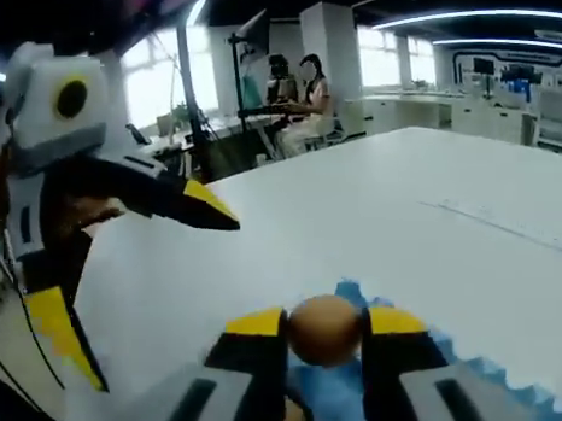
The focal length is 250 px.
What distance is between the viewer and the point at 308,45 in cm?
374.2

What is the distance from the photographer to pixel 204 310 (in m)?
0.245

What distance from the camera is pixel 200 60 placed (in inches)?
145.68

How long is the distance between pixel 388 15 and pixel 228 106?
3.769 meters

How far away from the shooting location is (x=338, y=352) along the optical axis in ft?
0.331

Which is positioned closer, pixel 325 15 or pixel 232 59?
pixel 325 15

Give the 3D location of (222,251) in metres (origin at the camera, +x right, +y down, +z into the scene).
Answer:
(-0.082, 0.057, 0.342)

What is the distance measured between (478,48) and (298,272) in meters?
7.159

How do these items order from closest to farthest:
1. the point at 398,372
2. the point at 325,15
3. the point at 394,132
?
the point at 398,372, the point at 394,132, the point at 325,15

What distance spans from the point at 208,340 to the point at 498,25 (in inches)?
265.68

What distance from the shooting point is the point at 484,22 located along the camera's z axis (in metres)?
2.943

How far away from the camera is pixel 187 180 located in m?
0.176

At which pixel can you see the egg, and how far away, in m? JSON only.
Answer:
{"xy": [325, 329], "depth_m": 0.105}

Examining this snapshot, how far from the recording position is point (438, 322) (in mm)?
170

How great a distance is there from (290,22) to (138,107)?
3223mm

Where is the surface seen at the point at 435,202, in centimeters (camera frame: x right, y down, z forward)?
(24.6, -1.0, 35.0)

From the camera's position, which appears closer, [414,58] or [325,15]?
[325,15]

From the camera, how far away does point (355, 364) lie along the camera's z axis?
0.455ft
